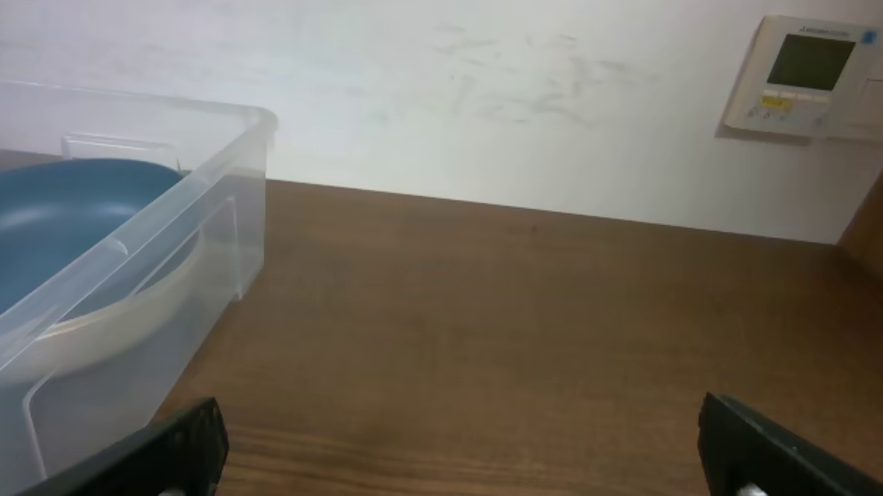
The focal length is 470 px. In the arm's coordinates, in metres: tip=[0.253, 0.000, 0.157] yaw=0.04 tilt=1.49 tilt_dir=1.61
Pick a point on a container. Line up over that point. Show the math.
Container: at (86, 374)
Spot straight below the gripper: below the image
Offset right in the image: about -0.155 m
Offset up in the image: about 0.087 m
Image right, in the arm's axes = (cos(yaw), sin(yaw)) = (cos(0.04), sin(0.04)) = (0.999, 0.040)
Image up, in the arm's axes = (-sin(yaw), cos(yaw)) = (-0.040, 0.999)
Move = offset right * image right + offset up * image up = -0.155 * (0.999, 0.040) + 0.087 * (-0.040, 0.999) = (-0.158, 0.081) m
Target = tip + move = (0.253, 0.000) + (-0.158, 0.081) = (0.095, 0.081) m
Distance to move = sqrt((-0.158)^2 + 0.081^2) = 0.178 m
Lined up already (within 0.02 m)? 0.178 >= 0.02, so no
